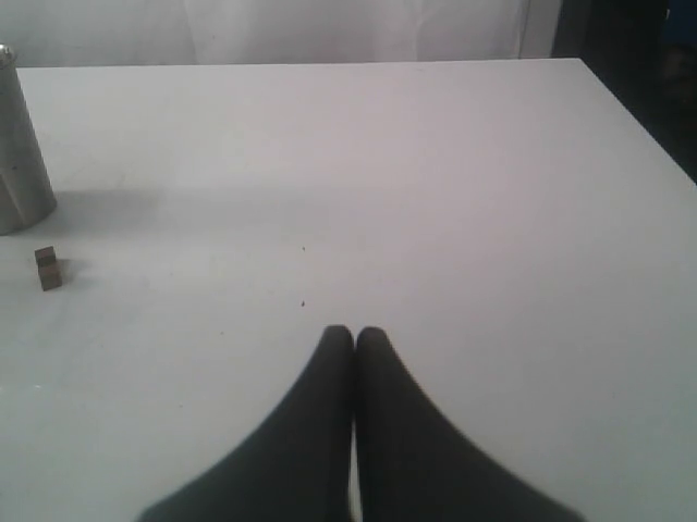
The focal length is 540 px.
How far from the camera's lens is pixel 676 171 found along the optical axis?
464 mm

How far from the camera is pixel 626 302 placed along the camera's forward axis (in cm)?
33.7

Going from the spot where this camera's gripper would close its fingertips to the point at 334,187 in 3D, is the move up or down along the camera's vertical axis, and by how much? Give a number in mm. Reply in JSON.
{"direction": "up", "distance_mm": 76}

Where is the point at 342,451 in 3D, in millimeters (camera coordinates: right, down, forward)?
(-1, 29, 74)

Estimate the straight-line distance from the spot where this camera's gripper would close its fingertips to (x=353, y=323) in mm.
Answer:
210

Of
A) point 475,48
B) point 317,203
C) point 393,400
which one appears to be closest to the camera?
point 393,400

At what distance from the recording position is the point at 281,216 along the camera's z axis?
424 mm

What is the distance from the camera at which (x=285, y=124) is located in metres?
0.562

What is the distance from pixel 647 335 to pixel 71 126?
22.08 inches

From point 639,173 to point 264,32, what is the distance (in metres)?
0.516

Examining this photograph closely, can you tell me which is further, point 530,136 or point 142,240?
point 530,136

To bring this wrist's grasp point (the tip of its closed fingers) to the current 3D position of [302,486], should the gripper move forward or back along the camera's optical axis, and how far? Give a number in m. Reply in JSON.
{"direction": "back", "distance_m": 0.058}

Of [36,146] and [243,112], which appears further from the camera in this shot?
[243,112]

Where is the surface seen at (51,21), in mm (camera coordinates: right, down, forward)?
(-403, -295, 738)

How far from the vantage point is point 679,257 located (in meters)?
0.372

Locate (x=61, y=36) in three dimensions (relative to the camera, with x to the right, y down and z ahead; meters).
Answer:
(-0.395, -0.279, 0.750)

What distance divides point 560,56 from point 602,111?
0.247 meters

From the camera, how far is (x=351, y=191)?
0.452m

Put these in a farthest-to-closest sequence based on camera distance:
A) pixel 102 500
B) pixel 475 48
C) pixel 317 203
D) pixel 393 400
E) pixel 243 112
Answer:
pixel 475 48 → pixel 243 112 → pixel 317 203 → pixel 102 500 → pixel 393 400

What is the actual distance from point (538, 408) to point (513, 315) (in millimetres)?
66

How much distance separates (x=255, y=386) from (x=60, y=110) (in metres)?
0.474

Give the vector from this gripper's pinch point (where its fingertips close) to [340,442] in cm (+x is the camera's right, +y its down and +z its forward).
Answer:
(-0.3, -0.5, -4.4)

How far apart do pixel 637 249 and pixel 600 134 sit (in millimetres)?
183

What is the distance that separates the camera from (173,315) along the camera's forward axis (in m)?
0.339

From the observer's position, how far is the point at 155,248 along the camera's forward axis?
39.7cm

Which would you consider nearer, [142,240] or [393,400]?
[393,400]

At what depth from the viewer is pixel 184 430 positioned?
0.895 ft
